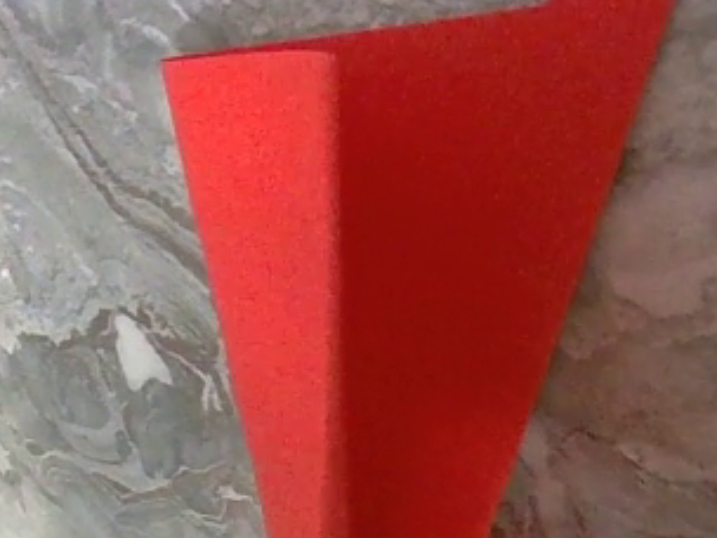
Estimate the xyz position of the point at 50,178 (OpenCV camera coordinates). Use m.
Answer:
(-0.069, -0.020, 0.204)

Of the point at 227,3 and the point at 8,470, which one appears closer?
the point at 227,3

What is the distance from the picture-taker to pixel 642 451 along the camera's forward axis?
109 mm

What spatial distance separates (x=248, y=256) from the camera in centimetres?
14.1

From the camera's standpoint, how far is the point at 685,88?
9.3 centimetres

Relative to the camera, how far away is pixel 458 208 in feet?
0.35

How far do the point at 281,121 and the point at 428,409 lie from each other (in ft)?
0.14

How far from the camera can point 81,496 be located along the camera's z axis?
254 millimetres

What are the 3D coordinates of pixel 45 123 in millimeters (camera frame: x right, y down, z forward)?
(-68, -31, 197)

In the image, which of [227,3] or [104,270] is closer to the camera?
[227,3]

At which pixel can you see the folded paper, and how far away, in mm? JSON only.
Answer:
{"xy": [421, 289], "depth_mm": 110}

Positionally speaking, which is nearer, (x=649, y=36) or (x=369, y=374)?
(x=649, y=36)

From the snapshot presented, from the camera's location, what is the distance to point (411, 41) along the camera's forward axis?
0.10 meters

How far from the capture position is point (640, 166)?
9.9cm

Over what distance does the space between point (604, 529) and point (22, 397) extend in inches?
7.78

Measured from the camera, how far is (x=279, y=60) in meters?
0.12

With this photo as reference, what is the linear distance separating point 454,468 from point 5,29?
0.457 feet

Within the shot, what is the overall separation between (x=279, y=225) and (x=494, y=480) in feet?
0.15
